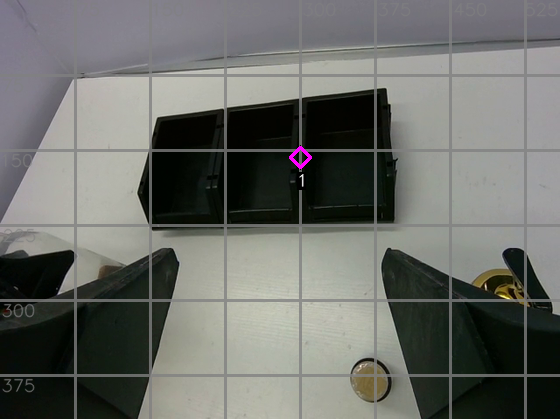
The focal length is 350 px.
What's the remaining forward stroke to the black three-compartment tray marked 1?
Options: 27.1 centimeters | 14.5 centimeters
27.1 centimeters
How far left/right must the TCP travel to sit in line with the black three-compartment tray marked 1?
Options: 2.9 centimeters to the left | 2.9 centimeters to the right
2.9 centimeters to the right
